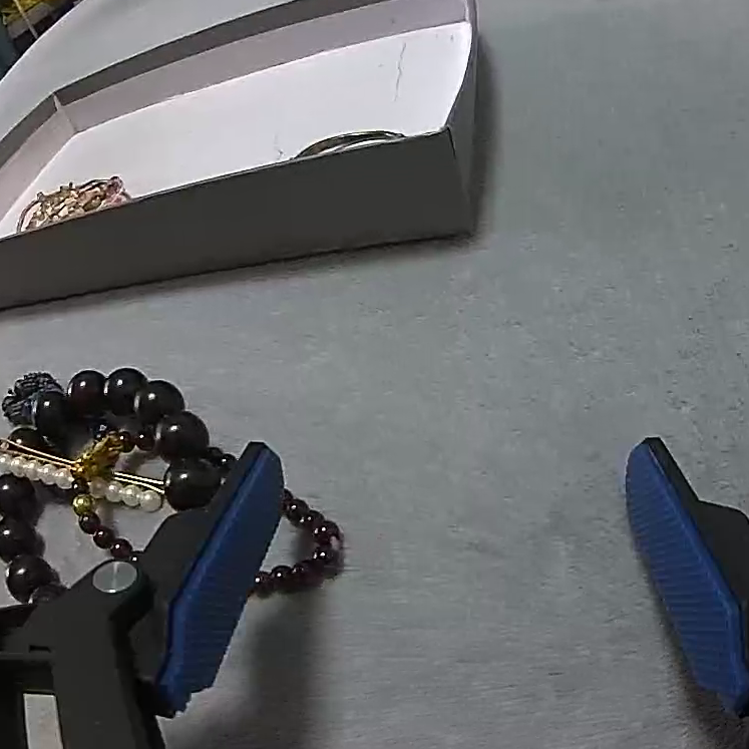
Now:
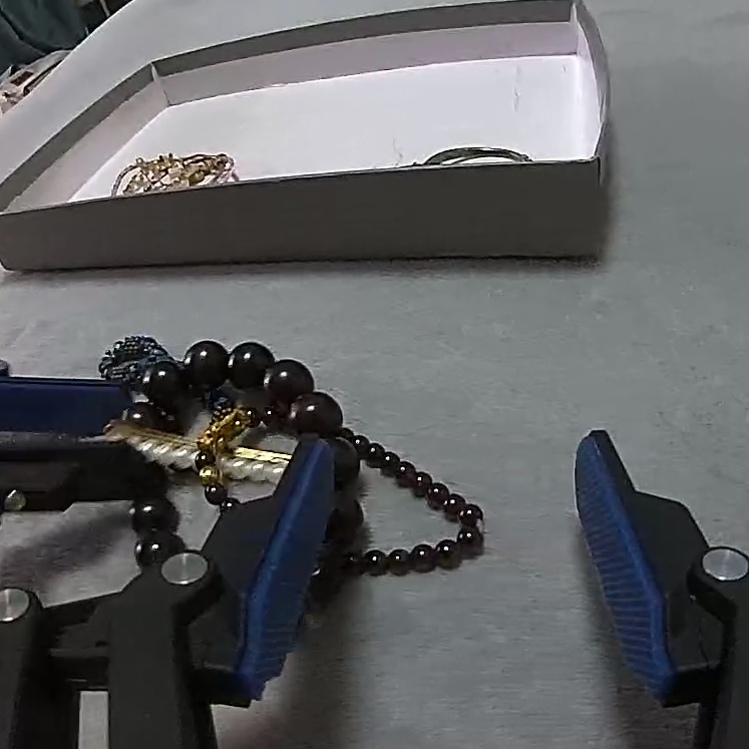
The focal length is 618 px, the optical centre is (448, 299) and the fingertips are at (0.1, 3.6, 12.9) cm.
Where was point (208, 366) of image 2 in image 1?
[88, 396]
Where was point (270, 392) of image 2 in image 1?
[141, 415]
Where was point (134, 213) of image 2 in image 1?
[34, 248]
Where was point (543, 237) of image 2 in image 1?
[412, 218]
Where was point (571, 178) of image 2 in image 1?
[430, 152]
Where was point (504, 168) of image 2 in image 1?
[368, 150]
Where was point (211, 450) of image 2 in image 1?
[83, 478]
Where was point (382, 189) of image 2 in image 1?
[255, 189]
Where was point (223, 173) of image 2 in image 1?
[115, 196]
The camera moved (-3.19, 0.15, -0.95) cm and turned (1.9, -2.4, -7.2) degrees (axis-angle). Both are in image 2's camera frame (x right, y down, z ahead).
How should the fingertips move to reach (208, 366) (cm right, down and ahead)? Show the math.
In image 1: (88, 396)
Lens distortion: too large to triangulate
Depth by eye ≈ 16.9 cm
Right of the camera ≈ -7.0 cm
Down from the camera ≈ 2.0 cm
From the fingertips = (right, down, depth) - fingertips = (-7.0, 2.0, 16.9) - (0.1, 3.6, 12.9) = (-7.1, -1.6, 4.0) cm
If I closed now, would that point be between the fingertips? no
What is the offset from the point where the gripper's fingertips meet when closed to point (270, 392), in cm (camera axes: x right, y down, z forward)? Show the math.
In image 1: (141, 415)
Lens distortion: too large to triangulate
Depth by eye ≈ 16.2 cm
Right of the camera = (x - centre x) · depth / focal length = (270 - 448) · 16.2 / 618 = -4.7 cm
Down from the camera = (y - centre y) · depth / focal length = (392 - 299) · 16.2 / 618 = 2.4 cm
From the fingertips = (right, down, depth) - fingertips = (-4.7, 2.4, 16.2) - (0.1, 3.6, 12.9) = (-4.8, -1.2, 3.3) cm
If I closed now, would that point be between the fingertips? no
